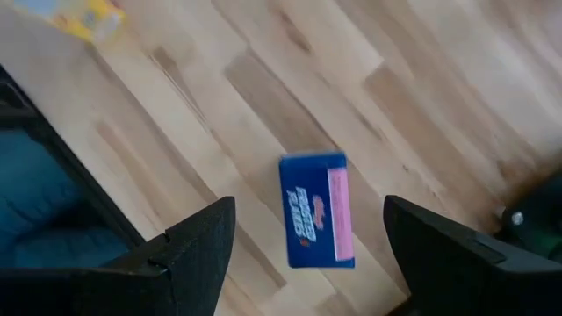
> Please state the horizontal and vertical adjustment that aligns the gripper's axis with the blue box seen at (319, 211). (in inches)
It's 0.3 inches to the right and 1.3 inches down.
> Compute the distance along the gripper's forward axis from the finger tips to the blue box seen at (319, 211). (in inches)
Roughly 2.1 inches ahead of the tips.
